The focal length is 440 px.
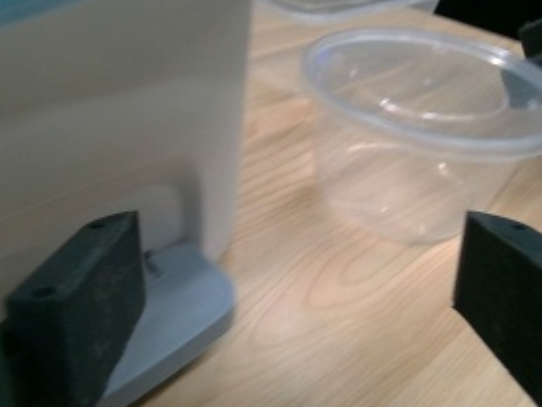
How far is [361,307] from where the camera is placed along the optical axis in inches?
7.30

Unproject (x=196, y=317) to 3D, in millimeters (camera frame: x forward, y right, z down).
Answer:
(138, -24, 36)

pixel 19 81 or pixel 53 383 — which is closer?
pixel 53 383

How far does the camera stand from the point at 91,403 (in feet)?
0.239

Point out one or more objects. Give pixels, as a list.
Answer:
- tub [436, 123]

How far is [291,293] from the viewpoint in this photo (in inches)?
7.37

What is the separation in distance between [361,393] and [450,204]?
0.133 metres

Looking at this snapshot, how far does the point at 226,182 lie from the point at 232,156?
11mm

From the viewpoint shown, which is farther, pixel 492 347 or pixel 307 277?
pixel 307 277

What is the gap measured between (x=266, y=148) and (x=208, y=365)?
0.154 meters

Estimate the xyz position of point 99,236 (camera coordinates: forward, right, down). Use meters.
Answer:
(0.085, -0.034, 0.007)

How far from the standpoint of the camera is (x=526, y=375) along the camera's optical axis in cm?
7.6

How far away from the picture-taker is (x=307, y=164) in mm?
267

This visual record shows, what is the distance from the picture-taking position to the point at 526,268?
0.250 ft

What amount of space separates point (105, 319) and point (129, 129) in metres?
0.052

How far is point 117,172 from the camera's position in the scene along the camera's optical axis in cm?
11.7

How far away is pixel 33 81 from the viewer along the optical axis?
3.52 inches

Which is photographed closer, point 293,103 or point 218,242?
point 218,242
